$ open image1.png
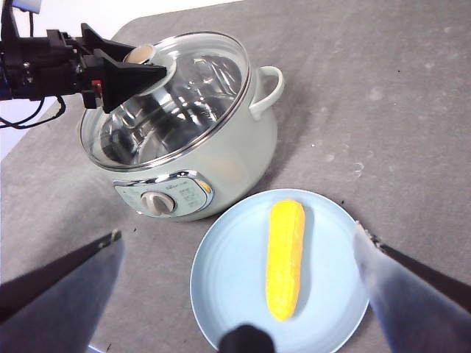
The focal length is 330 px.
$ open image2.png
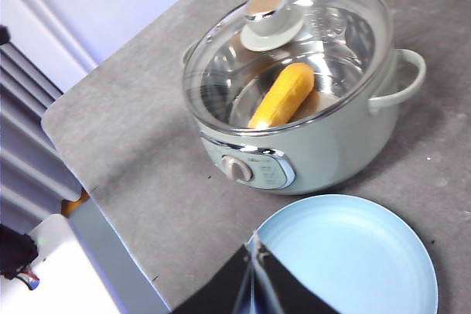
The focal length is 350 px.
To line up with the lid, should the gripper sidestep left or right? right
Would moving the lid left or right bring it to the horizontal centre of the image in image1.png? right
